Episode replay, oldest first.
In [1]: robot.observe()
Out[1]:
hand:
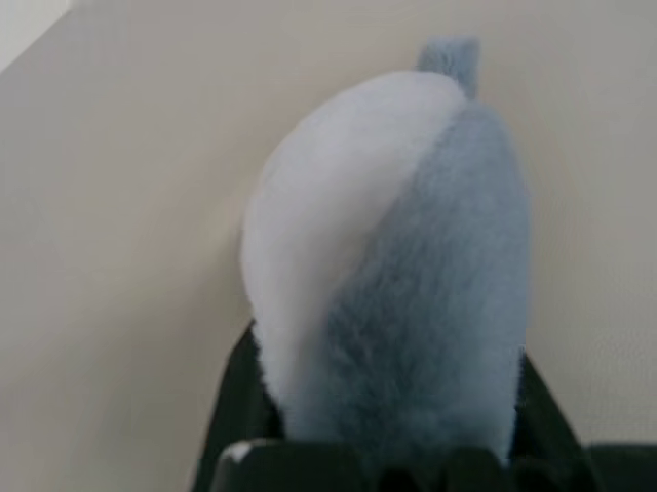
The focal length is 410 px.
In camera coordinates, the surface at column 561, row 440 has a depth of 6.1 centimetres.
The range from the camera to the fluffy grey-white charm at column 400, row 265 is 5.9 centimetres.
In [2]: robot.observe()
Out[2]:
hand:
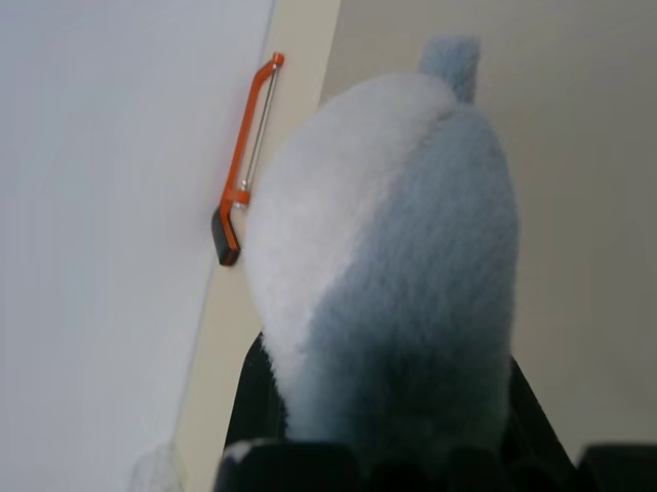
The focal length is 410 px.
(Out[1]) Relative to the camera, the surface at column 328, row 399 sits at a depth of 5.9 centimetres.
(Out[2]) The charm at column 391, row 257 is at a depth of 5.8 centimetres.
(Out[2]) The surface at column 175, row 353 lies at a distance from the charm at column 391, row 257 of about 54.1 centimetres.
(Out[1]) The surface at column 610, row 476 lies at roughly 5.3 centimetres from the camera.
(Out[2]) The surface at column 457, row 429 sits 6.3 centimetres from the camera.
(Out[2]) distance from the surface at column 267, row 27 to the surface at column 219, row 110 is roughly 13.2 centimetres
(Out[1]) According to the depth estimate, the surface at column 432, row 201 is 6.2 centimetres from the camera.
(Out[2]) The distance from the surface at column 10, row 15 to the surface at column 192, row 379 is 44.8 centimetres.
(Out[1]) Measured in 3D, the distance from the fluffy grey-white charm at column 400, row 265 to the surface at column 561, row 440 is 3.7 centimetres.
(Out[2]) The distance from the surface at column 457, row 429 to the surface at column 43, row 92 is 51.6 centimetres.
